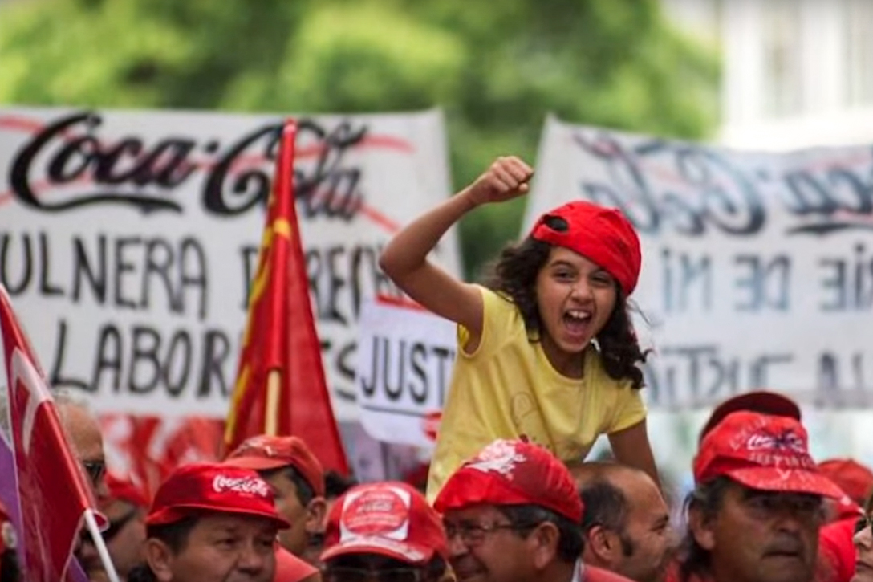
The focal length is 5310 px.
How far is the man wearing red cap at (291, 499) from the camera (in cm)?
1403.6
